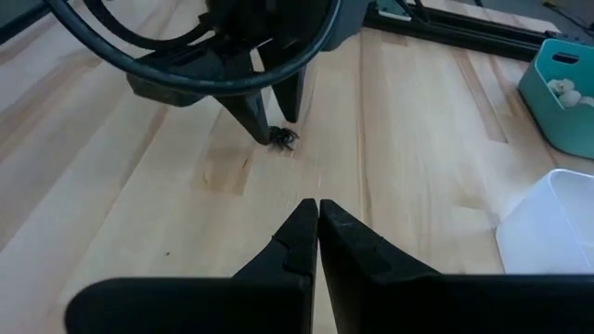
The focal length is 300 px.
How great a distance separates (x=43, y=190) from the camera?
211 mm

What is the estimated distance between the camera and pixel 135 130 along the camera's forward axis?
0.259 metres

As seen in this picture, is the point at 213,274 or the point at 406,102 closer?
the point at 213,274

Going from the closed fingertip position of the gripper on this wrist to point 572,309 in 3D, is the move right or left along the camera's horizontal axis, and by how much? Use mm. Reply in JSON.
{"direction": "right", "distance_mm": 23}

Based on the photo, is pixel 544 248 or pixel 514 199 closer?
pixel 544 248

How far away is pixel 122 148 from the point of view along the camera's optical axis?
0.800 ft

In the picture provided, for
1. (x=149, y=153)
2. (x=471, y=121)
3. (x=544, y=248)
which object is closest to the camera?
(x=544, y=248)

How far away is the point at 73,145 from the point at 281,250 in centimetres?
24.6

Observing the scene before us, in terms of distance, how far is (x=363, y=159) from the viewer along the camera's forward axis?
27.8 centimetres

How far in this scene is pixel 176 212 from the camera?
216mm

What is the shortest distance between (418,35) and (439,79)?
0.104m

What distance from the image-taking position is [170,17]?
0.386 m

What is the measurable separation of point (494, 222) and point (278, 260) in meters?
0.259

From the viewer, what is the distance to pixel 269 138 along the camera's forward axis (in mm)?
276

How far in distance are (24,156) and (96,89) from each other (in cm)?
8.8

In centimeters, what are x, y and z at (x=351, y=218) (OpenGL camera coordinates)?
(1.7, -1.5, -9.0)

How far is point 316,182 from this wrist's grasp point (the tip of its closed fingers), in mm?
144

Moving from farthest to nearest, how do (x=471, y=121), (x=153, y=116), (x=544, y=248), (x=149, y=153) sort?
1. (x=471, y=121)
2. (x=153, y=116)
3. (x=149, y=153)
4. (x=544, y=248)

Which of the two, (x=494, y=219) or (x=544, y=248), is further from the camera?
(x=494, y=219)

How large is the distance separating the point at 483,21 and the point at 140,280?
1.984ft

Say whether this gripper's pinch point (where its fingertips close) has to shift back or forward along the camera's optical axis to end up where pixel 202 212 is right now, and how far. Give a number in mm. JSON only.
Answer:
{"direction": "forward", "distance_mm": 111}

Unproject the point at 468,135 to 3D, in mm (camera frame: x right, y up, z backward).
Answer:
(186, 33, -322)

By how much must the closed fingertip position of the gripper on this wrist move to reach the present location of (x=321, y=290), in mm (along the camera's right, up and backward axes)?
(7, -63, -89)

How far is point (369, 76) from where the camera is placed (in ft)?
1.205

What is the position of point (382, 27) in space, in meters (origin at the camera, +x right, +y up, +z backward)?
(0.131, 0.206, -0.444)

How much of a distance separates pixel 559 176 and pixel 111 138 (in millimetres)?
339

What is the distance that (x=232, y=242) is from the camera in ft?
0.685
